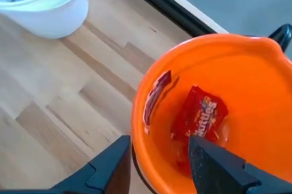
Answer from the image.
(1) Relative to the gripper, how far over to the left or right is the orange bucket at 288,106? In centimetres, please.
Solution: 13.3 centimeters to the right
(2) Determine the axial distance between the fingertips and the orange bucket at 288,106. In centimetres, please.
Solution: 10.7 centimeters
